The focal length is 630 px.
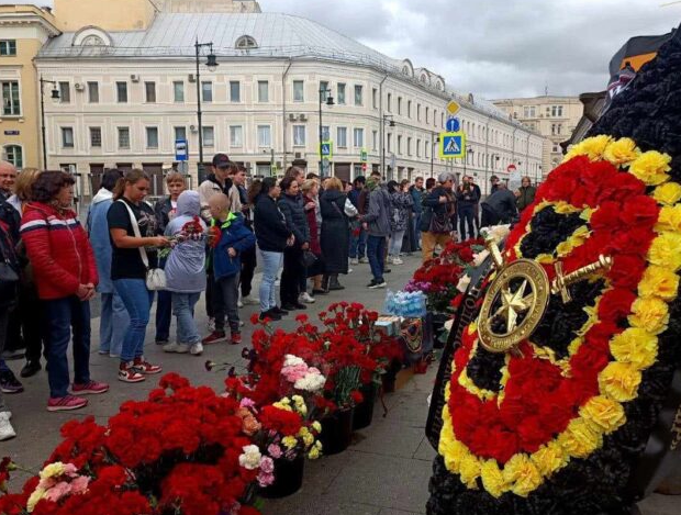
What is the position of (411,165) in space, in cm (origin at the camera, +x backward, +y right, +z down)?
(-7298, 813, -1060)

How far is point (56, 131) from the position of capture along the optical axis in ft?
185

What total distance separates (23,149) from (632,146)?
62.5m

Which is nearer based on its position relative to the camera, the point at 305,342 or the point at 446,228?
the point at 305,342

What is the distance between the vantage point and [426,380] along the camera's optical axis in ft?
18.3

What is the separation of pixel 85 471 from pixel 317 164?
56.6m

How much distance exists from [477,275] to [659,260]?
96 cm

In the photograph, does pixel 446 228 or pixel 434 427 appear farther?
pixel 446 228

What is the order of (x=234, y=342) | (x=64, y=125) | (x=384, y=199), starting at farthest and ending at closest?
(x=64, y=125)
(x=384, y=199)
(x=234, y=342)

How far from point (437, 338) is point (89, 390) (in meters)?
3.19

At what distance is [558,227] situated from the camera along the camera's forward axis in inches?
93.5

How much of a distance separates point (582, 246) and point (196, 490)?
5.38 feet

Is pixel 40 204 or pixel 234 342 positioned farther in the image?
pixel 234 342

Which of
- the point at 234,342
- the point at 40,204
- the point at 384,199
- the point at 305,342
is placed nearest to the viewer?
the point at 305,342

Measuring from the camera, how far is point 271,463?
269 centimetres

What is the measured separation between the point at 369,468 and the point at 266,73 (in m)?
56.8

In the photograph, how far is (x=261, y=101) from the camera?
57761mm

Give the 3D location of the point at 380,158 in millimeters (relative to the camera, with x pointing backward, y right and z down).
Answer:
(-64330, 4054, -10017)

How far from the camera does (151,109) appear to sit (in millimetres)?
56567

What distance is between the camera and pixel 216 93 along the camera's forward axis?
189 feet

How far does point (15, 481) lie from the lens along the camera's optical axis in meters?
3.70

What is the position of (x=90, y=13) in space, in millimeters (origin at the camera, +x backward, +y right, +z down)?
(-59243, -23505, -22932)

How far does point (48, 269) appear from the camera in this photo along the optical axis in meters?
4.63
